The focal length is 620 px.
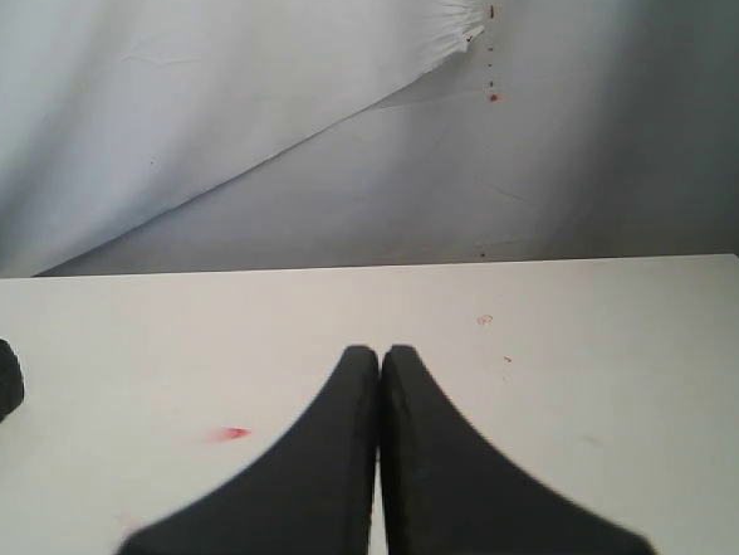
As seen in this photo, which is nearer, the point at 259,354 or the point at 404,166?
the point at 259,354

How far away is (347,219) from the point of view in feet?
3.19

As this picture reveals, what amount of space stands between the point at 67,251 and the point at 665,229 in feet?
3.08

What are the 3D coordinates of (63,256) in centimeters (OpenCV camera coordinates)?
(-49.7, -3.5, 101.5)

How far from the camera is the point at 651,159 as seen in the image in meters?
0.88

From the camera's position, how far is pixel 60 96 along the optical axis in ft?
2.88

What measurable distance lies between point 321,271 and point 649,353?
0.35 meters

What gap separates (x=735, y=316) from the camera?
572 millimetres

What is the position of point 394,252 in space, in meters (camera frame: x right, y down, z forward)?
(0.039, -0.041, 0.995)

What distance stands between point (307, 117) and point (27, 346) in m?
0.48

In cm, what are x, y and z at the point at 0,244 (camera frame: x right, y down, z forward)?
(-59.4, -5.3, 100.8)

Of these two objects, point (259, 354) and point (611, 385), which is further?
point (259, 354)

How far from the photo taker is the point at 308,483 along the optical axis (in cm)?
7.0

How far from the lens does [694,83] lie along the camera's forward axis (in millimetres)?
828

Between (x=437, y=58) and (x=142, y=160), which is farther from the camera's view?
(x=142, y=160)

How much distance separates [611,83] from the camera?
33.07 inches

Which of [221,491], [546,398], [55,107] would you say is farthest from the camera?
[55,107]

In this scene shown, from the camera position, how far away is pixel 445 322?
58.7 cm

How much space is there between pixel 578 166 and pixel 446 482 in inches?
35.47

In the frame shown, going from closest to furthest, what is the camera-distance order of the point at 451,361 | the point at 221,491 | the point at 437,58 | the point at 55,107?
the point at 221,491 < the point at 451,361 < the point at 437,58 < the point at 55,107

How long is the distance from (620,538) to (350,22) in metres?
0.84

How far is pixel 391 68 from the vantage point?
0.84 m

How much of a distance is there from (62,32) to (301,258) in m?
0.46
